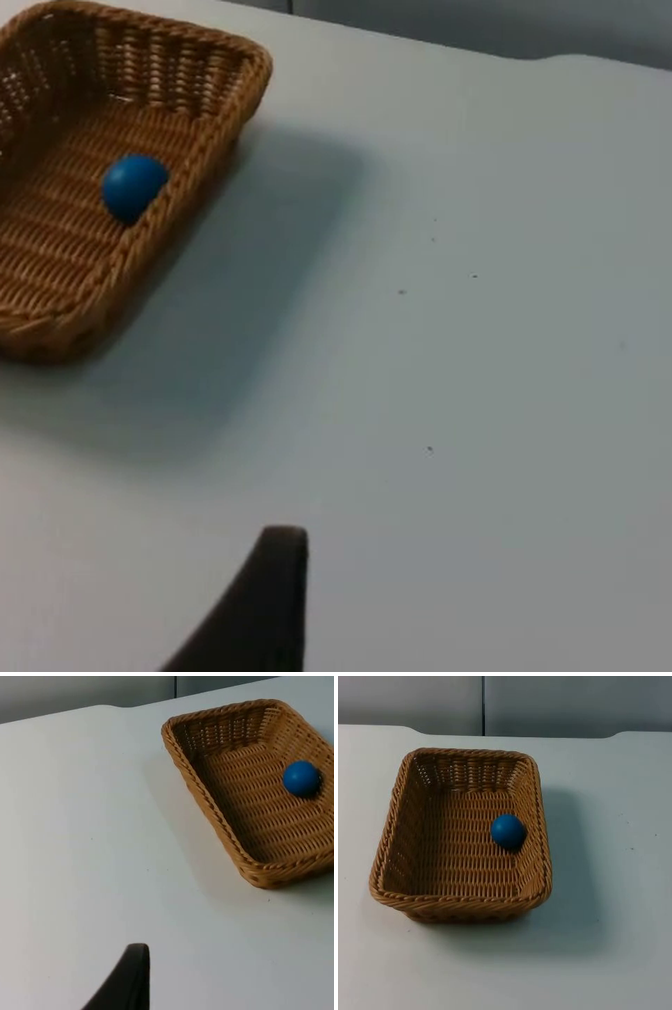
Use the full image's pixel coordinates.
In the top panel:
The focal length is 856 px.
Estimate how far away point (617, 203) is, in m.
0.610
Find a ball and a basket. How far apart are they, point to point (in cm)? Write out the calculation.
Ball: at (134, 186), depth ~ 55.3 cm
Basket: at (206, 152), depth ~ 54.3 cm
Difference across the image ~ 5.1 cm
Depth difference = 55.3 - 54.3 = 1.0 cm
Total distance = sqrt(difference across the image**2 + depth difference**2) = sqrt(5.1**2 + 1.0**2) = 5.2 cm
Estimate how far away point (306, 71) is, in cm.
71.1
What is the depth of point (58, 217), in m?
0.568
